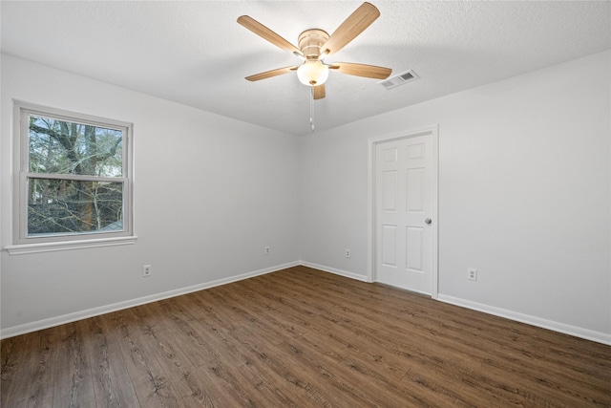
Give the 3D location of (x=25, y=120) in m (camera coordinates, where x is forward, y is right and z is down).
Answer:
(2.36, -2.63, -0.78)

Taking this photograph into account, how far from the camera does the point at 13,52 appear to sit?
2.17 m

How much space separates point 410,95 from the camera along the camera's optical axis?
2990 millimetres

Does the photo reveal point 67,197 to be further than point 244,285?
No

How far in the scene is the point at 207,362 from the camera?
1.91 meters

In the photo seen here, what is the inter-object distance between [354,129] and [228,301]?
10.00 feet

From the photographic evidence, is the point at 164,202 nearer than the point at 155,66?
No

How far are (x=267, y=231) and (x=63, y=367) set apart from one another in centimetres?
280

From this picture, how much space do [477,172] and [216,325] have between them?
3210 millimetres

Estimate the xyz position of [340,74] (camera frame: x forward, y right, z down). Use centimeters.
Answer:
(248, 34, -128)

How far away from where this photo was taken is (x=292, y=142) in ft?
15.4

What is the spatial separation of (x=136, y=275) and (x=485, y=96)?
442 cm

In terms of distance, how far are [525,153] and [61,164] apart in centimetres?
466

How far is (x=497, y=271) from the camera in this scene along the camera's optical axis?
8.72ft

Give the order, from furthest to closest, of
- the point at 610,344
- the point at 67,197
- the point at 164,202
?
the point at 164,202 > the point at 67,197 > the point at 610,344

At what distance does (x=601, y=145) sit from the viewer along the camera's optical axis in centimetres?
214

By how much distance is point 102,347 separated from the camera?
2092 mm

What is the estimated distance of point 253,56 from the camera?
7.22 feet

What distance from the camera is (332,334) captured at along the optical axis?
2.30 m

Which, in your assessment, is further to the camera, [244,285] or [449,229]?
[244,285]

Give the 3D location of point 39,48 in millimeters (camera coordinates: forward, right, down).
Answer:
(2105, -2229, -1305)

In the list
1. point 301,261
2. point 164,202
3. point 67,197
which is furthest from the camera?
point 301,261

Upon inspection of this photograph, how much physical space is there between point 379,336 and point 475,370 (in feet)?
2.37
